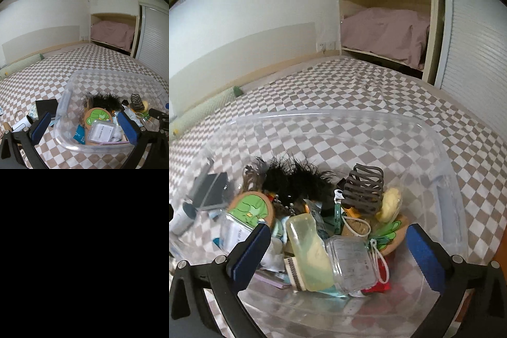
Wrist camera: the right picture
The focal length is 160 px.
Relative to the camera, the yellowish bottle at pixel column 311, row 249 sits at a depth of 20 cm.
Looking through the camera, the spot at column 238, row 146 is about 51 cm away.
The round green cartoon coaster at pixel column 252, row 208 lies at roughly 24 cm from the camera.
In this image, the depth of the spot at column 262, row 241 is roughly 9 cm.
